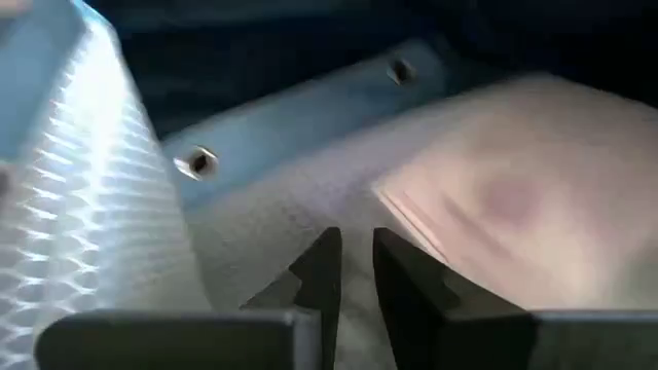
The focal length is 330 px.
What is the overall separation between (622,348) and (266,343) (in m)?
0.037

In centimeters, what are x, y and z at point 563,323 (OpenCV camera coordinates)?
(2.4, 1.4, 3.4)

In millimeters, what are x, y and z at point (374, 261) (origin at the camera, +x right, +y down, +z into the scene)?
(14, 23, 102)

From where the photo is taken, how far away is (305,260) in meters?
0.078

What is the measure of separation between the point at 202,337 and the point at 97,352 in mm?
12

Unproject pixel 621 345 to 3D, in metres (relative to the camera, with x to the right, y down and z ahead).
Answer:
(0.031, 0.017, 0.035)

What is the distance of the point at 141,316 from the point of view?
0.035 meters

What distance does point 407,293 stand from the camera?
7.3 cm

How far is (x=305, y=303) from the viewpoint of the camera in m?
0.060

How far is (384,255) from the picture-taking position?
0.295 ft

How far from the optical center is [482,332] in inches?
1.78

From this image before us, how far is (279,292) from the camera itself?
6.4 cm

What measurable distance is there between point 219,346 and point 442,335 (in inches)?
1.55

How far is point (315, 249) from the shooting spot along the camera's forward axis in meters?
0.086

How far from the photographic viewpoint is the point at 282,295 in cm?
6.3
